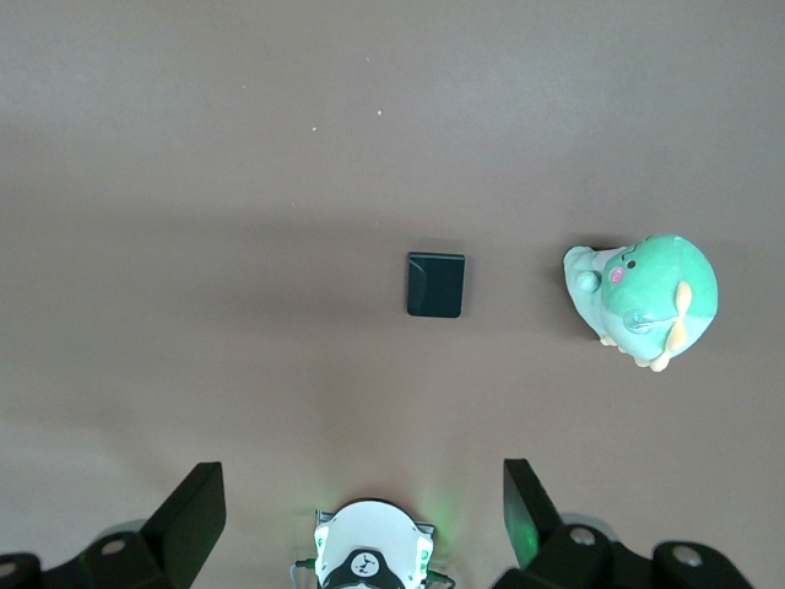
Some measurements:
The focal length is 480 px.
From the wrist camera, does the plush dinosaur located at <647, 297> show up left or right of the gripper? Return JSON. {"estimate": "right"}
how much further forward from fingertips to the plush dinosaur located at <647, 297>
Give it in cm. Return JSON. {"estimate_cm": 27.7}
